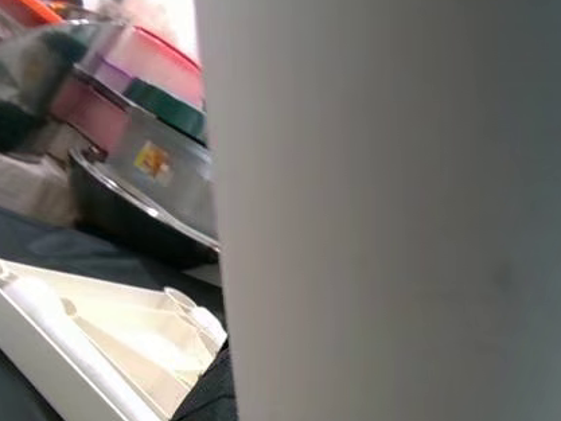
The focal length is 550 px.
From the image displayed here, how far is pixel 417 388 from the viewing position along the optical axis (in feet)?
0.20

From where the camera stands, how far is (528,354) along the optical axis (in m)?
0.06

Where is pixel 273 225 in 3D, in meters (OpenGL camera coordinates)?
(-0.001, -0.002, -0.063)

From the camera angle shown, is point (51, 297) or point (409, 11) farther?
point (51, 297)

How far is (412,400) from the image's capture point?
0.200 ft

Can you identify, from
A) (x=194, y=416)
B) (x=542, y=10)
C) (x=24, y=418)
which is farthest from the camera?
(x=24, y=418)

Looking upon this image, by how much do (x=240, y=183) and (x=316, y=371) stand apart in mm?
24

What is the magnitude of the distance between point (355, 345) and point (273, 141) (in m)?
0.03

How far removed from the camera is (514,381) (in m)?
0.06

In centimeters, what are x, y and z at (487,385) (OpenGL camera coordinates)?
(2.3, -2.0, -5.9)

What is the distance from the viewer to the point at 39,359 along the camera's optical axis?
1.403 feet

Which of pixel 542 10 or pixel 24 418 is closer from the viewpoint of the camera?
pixel 542 10

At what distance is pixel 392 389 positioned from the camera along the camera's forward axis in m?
0.06

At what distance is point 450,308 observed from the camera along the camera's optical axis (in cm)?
5.7

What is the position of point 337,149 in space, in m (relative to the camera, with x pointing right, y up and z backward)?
(0.006, 0.006, -0.056)

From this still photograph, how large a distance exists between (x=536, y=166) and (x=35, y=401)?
0.43 m

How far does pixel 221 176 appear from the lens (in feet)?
0.22

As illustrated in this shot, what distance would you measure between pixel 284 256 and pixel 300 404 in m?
0.02

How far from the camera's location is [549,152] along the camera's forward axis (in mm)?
51

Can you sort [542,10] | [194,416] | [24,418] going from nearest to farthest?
[542,10] → [194,416] → [24,418]

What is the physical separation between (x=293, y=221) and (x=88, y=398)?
0.40m

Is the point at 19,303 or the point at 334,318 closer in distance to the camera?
the point at 334,318
